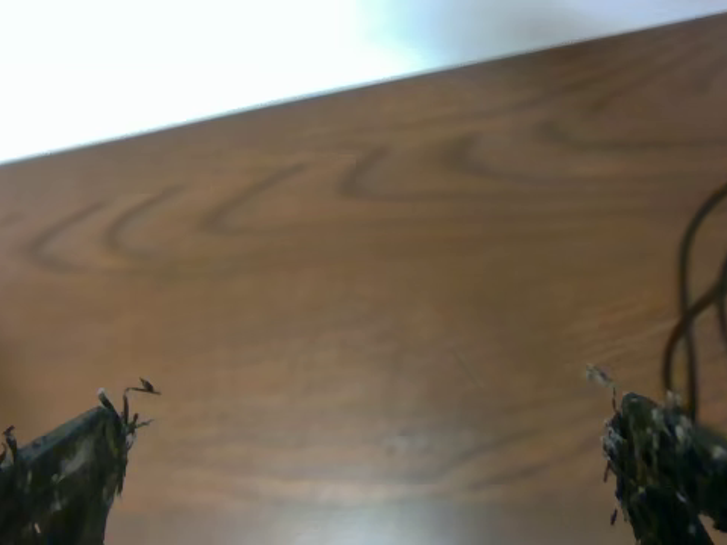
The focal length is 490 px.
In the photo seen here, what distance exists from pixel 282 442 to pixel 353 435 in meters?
0.061

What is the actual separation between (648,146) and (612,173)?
3.4 centimetres

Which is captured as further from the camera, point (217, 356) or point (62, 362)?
point (62, 362)

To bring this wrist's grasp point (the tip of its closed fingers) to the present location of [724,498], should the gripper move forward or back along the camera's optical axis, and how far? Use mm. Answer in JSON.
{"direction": "back", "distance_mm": 30}

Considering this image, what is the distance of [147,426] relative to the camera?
0.431m

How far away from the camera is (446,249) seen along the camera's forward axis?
40.3 cm

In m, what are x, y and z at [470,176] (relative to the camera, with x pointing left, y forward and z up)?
(-0.088, 0.409, 0.080)

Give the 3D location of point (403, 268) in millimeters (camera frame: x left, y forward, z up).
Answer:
(-33, 408, 3)

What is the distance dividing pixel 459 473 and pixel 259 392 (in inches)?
6.82

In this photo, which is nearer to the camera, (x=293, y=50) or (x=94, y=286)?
(x=293, y=50)

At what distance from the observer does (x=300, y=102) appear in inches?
17.85

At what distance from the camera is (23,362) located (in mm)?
469

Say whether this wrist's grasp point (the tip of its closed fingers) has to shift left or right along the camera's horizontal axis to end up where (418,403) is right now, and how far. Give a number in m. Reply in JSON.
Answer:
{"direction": "right", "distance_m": 0.046}

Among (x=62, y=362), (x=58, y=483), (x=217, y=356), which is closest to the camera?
(x=58, y=483)

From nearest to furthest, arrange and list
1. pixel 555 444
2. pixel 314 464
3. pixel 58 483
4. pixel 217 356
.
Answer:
pixel 58 483, pixel 555 444, pixel 314 464, pixel 217 356

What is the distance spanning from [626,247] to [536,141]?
109mm

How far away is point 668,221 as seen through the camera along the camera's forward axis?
1.221ft

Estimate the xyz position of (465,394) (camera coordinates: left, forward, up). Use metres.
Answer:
(-0.078, 0.381, -0.094)

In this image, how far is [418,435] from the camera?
1.256ft

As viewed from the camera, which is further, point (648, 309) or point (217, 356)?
point (217, 356)

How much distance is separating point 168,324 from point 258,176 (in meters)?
0.158

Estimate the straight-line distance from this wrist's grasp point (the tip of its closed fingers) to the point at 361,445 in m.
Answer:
0.313

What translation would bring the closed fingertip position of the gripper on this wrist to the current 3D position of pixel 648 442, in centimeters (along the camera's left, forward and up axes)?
(-4.8, -1.6, 0.7)

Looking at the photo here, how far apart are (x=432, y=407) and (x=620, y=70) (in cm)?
31.0

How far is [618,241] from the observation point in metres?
0.377

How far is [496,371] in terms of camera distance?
379 millimetres

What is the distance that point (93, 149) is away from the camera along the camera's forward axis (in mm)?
495
